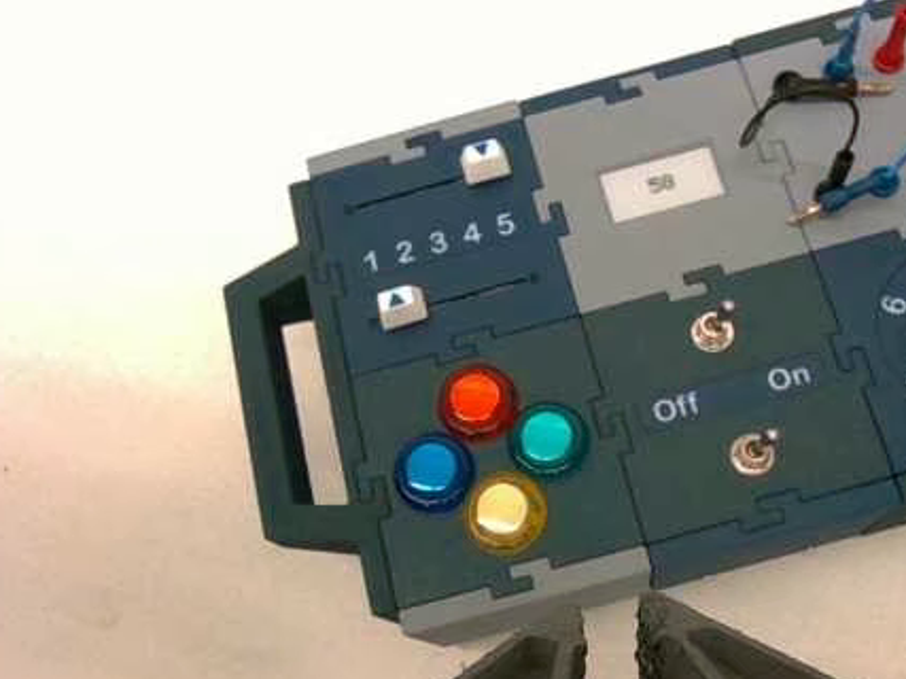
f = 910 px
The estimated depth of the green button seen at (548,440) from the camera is 13.9 inches.
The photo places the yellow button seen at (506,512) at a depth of 13.6 inches.
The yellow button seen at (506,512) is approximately 1.2 inches in width.
